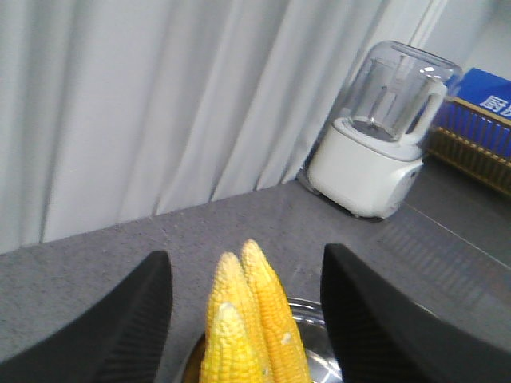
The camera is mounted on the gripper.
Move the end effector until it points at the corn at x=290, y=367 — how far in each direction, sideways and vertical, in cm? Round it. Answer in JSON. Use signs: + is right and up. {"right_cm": 4, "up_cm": -20}
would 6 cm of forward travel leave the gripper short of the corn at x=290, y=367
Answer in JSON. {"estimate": true}
